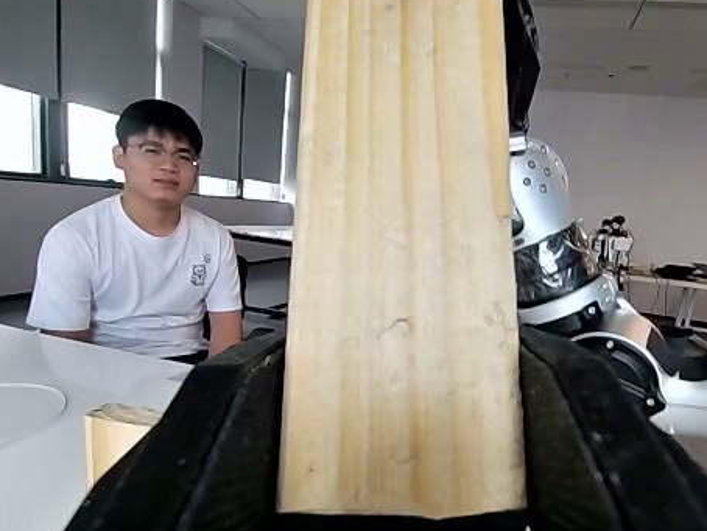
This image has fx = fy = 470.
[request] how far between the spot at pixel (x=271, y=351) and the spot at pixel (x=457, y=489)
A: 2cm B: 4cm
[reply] B: 4cm
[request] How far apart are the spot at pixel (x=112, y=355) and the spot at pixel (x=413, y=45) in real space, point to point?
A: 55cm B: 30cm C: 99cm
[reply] C: 99cm
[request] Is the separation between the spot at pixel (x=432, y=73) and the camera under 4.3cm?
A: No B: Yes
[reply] A: No
